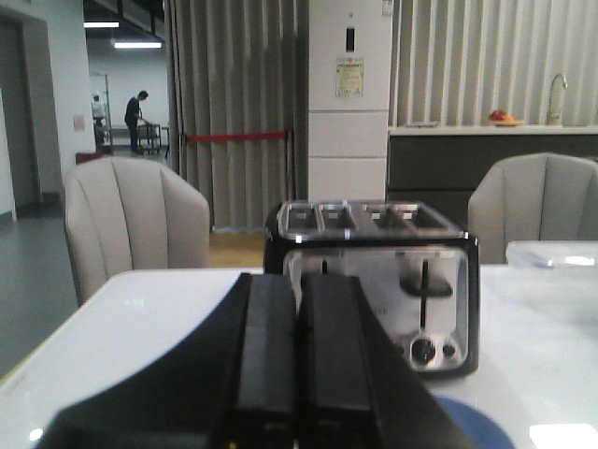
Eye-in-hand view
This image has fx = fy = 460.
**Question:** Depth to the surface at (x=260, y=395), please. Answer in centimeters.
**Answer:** Approximately 7.4 centimeters.

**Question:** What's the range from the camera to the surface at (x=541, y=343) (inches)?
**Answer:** 25.3 inches from the camera.

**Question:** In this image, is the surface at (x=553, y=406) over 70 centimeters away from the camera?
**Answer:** Nope.

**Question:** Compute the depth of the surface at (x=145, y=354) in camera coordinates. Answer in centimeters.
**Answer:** Depth: 61.2 centimeters.

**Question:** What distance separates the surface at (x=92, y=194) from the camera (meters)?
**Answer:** About 1.426 meters from the camera.

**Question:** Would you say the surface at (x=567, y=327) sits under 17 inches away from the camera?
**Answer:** Nope.

